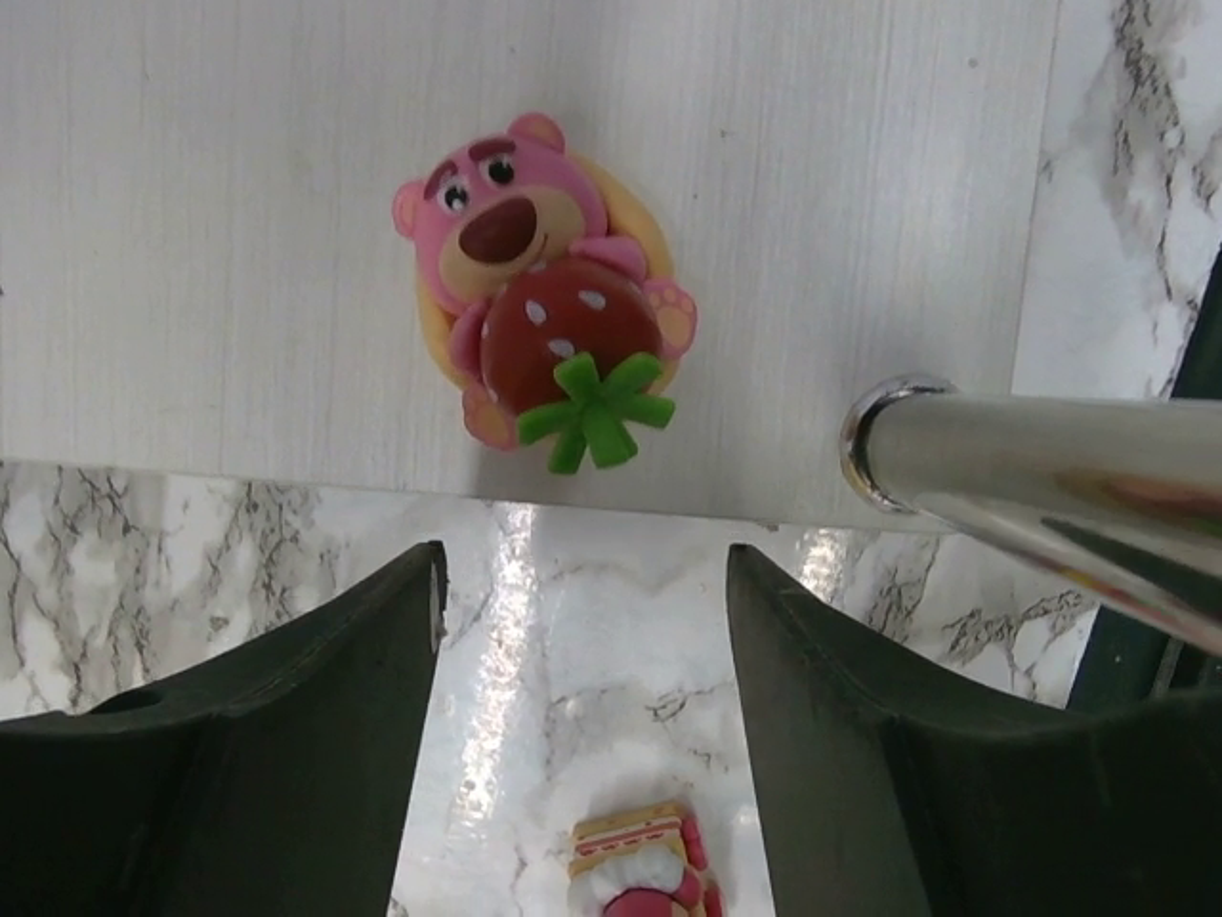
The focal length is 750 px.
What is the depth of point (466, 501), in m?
0.239
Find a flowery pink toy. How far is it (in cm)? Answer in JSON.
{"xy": [520, 228], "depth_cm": 12.9}
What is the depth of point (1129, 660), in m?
0.239
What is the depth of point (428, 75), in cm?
16.3
